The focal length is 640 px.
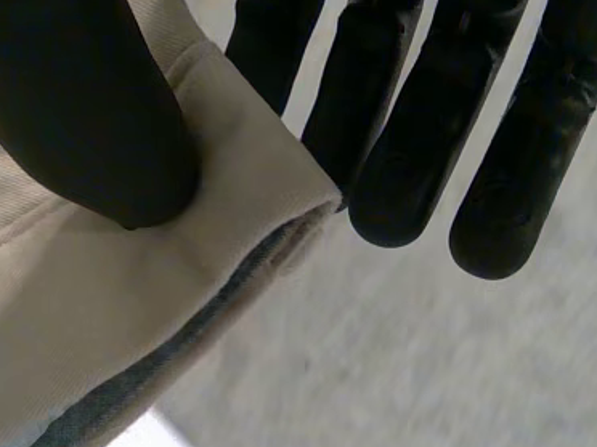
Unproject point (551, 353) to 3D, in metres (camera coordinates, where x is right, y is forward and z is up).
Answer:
(0.220, 0.542, -0.113)

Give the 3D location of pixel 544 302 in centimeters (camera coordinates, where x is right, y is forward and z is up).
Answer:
(21.7, 55.1, -7.0)

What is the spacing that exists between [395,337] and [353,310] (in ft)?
0.161

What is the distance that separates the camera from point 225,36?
0.729 metres

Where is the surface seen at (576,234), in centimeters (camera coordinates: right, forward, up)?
(24.3, 55.1, -1.0)

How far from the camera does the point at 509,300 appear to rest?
563mm

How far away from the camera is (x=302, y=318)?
63.7 cm

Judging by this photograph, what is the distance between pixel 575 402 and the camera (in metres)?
0.528

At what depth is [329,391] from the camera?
0.613 metres

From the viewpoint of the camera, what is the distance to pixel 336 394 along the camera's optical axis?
610 mm

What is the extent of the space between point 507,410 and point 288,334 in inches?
8.75

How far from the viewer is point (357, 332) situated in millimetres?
613

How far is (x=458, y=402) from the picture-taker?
0.565 m

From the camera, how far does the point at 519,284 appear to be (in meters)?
0.563
